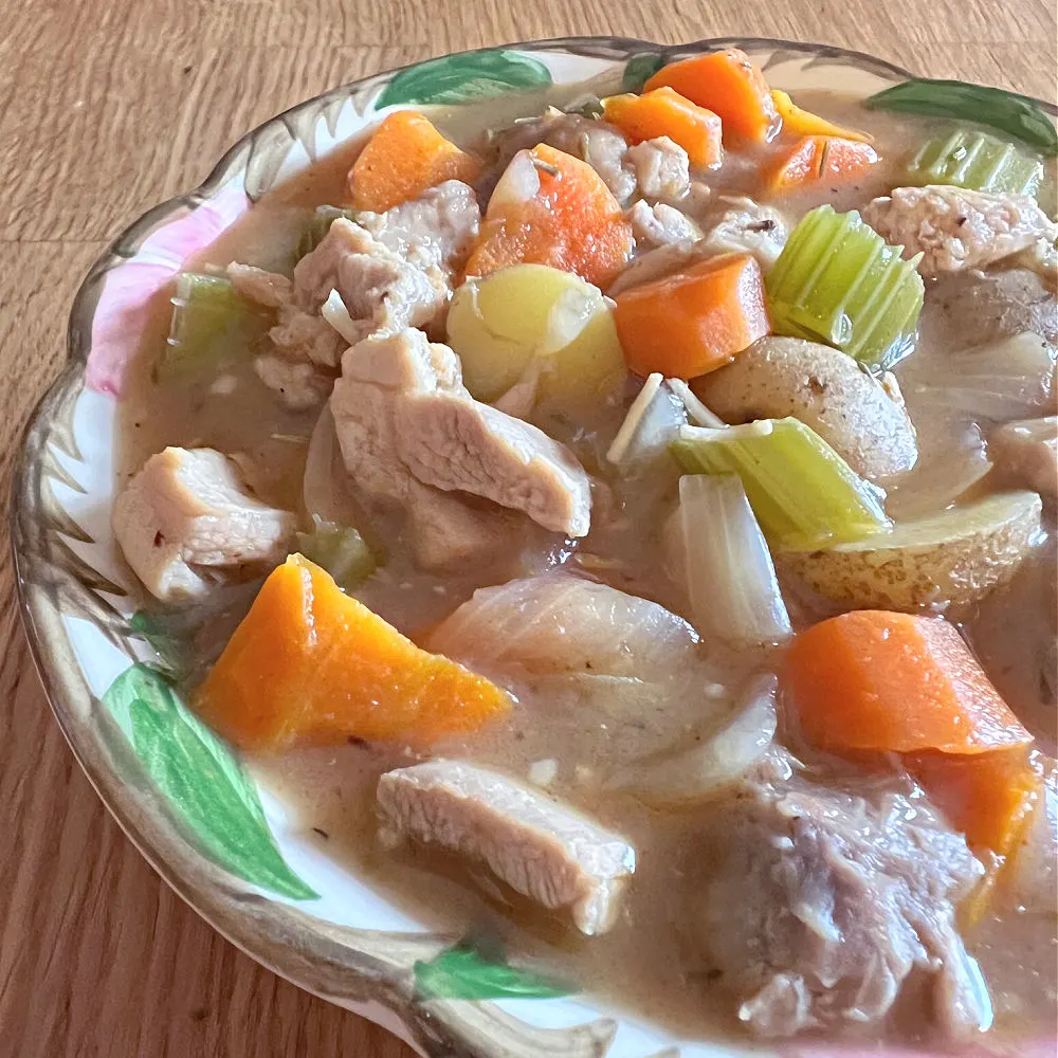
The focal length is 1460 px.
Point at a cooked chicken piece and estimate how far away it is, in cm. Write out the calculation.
Pixel: (838, 903)
Edges: (719, 816), (988, 1004)
Size in the image = √((988 - 719)² + (1004 - 816)²) = 328 px
True size ≈ 4.4 cm
Distance = focal length × true size / size in the image = 1460 × 4.4 / 328 = 19.6 cm
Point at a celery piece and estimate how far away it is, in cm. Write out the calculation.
Pixel: (788, 481)
Edges: (680, 429), (883, 528)
Size in the image = √((883 - 680)² + (528 - 429)²) = 226 px
True size ≈ 3.6 cm
Distance = focal length × true size / size in the image = 1460 × 3.6 / 226 = 23.3 cm
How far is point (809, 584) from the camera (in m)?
0.233
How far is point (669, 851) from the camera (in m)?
0.207
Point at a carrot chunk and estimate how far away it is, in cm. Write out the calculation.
Pixel: (334, 673)
Edges: (220, 656), (508, 703)
Size in the image = √((508 - 220)² + (703 - 656)²) = 292 px
True size ≈ 4.3 cm
Distance = focal length × true size / size in the image = 1460 × 4.3 / 292 = 21.5 cm
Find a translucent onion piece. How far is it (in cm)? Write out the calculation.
Pixel: (728, 565)
Edges: (700, 474), (753, 643)
Size in the image = √((753 - 700)² + (643 - 474)²) = 177 px
True size ≈ 2.8 cm
Distance = focal length × true size / size in the image = 1460 × 2.8 / 177 = 23.1 cm
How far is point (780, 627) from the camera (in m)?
0.227
